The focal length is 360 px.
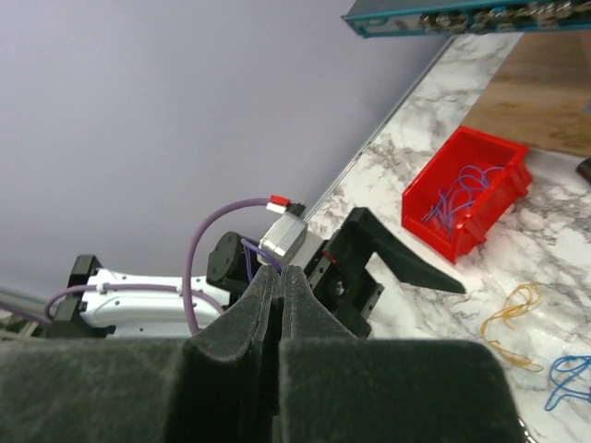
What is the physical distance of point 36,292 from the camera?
710 millimetres

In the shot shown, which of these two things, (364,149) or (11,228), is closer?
(11,228)

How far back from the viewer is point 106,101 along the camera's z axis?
605 millimetres

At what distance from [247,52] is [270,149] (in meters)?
0.195

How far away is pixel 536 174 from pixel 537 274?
0.154 metres

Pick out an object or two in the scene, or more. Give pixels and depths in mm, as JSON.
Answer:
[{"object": "red plastic bin", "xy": [462, 197], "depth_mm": 588}]

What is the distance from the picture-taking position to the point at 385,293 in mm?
613

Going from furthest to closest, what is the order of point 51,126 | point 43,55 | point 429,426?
1. point 51,126
2. point 43,55
3. point 429,426

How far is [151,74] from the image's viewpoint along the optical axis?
2.020 feet

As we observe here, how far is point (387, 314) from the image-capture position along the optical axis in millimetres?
592

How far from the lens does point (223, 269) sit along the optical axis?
378mm

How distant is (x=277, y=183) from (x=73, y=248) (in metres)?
0.433

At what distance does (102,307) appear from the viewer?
431 mm

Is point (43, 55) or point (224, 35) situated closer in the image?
point (43, 55)

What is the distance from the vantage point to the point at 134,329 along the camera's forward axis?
47.9 cm

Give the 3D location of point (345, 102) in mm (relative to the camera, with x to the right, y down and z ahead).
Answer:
(106, -266, 798)

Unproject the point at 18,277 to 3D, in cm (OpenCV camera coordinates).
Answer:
(-53.2, 10.3, 68.2)

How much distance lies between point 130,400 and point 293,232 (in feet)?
0.932
